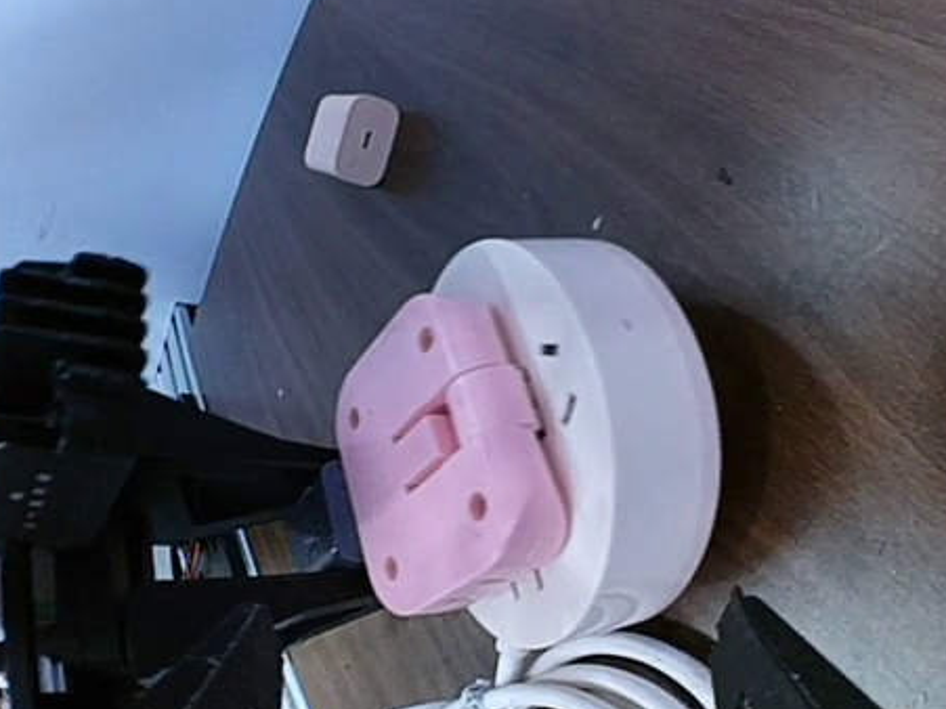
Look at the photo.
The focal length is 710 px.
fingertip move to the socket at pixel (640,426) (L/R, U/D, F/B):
right 1.1 in / up 0.3 in / forward 1.7 in
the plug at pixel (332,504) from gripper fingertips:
3.5 in
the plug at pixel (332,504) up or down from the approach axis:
down
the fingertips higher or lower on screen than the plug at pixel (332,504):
lower
